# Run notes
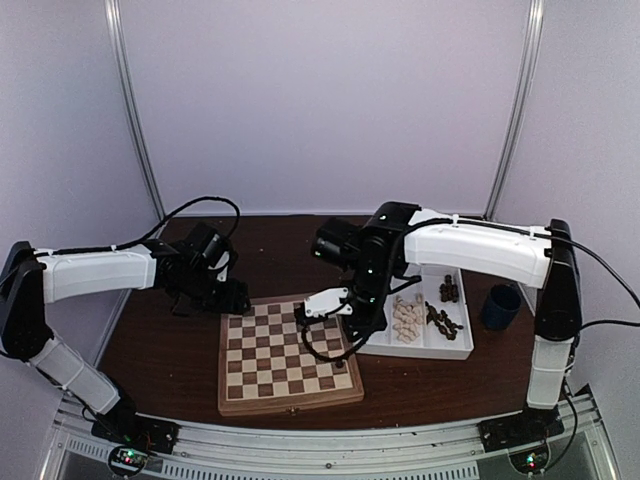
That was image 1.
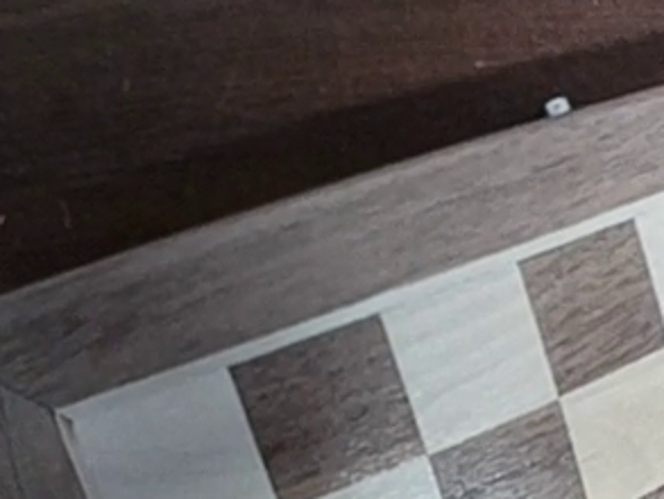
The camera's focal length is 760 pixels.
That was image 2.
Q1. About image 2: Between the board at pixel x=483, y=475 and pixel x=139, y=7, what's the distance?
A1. ~12.7 centimeters

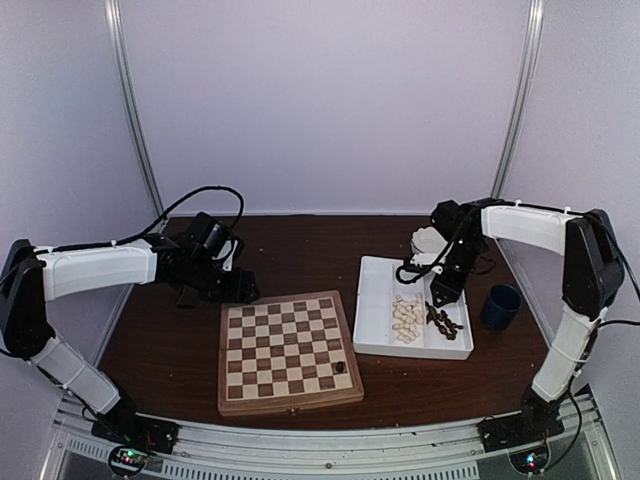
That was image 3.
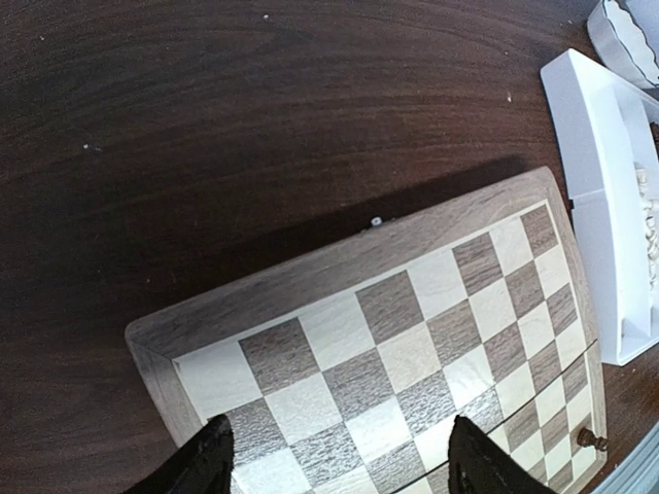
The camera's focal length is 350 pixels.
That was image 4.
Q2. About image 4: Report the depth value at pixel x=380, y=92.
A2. ~21.2 centimeters

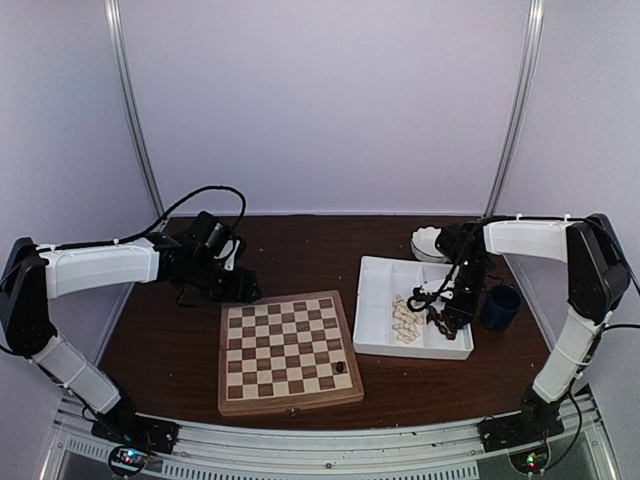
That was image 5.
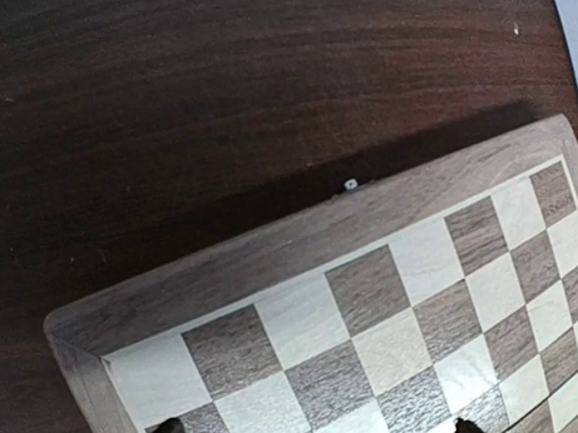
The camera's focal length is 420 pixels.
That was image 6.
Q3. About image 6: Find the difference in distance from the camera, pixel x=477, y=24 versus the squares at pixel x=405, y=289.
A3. ~5.5 centimeters

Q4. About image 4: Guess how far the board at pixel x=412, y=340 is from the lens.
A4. ~17.6 centimeters

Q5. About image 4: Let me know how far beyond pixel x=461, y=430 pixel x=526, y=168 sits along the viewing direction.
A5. ~15.8 centimeters

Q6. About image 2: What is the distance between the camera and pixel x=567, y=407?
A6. ~15.2 centimeters

